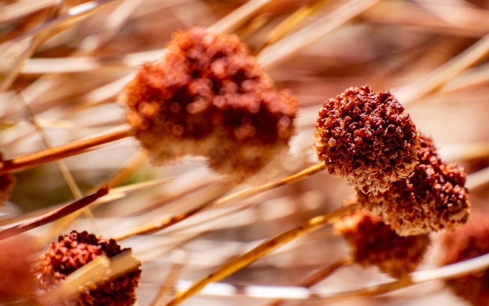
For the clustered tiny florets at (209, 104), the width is 28 mm.
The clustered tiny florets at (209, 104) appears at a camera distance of 119 mm.
